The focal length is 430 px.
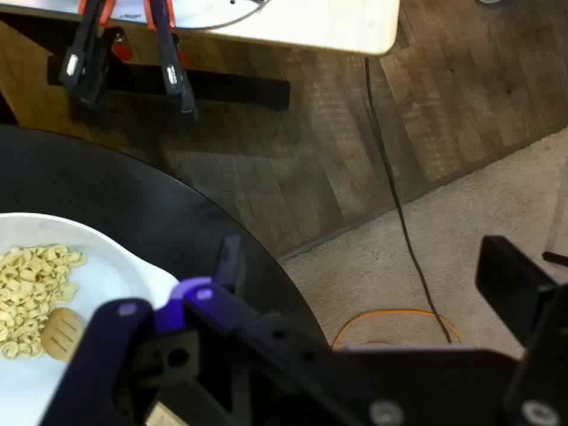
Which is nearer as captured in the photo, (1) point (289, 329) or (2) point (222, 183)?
(1) point (289, 329)

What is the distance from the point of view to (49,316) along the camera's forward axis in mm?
575

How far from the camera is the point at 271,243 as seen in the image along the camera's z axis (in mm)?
1436

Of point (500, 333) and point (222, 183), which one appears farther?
point (500, 333)

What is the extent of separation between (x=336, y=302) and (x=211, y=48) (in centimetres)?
92.4

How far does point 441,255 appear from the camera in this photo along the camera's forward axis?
1.54 metres

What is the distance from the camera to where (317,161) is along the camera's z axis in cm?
142.7

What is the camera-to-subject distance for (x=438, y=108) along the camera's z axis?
147.5 centimetres

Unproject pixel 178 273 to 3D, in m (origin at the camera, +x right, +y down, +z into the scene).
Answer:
(-0.151, 0.087, 0.619)

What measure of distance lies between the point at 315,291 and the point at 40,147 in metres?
1.06

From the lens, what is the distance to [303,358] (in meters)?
0.09

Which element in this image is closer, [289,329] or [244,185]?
[289,329]

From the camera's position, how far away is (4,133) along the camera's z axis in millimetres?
567

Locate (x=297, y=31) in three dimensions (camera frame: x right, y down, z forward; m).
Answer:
(0.018, -0.250, 0.598)

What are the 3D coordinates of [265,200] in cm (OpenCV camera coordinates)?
(-5.9, -4.0, 141.9)

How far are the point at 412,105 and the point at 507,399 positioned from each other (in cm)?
149.4

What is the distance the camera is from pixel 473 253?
156.4 cm

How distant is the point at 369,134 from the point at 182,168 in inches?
24.45

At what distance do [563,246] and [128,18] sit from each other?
5.535 ft

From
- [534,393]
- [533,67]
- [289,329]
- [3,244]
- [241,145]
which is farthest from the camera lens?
[533,67]

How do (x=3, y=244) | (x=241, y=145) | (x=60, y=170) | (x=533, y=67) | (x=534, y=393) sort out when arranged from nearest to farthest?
(x=534, y=393) < (x=3, y=244) < (x=60, y=170) < (x=241, y=145) < (x=533, y=67)

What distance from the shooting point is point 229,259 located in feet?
0.45

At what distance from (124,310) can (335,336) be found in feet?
4.84
